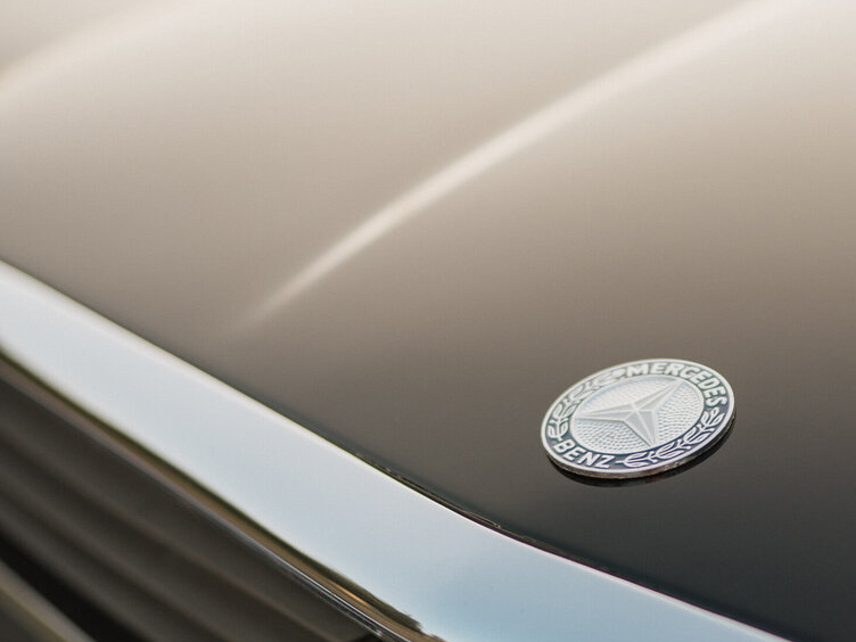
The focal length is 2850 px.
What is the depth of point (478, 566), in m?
0.78
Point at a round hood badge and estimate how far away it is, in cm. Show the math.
Position in the image: (638, 420)
Edge pixels: (541, 439), (733, 397)
Apparent size = √((733 - 541)² + (439 - 397)²) = 197 px
Physical size ≈ 5.5 cm
Depth = focal length × physical size / apparent size = 2850 × 5.5 / 197 = 79.6 cm
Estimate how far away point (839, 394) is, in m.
0.78
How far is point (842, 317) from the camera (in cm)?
80.9
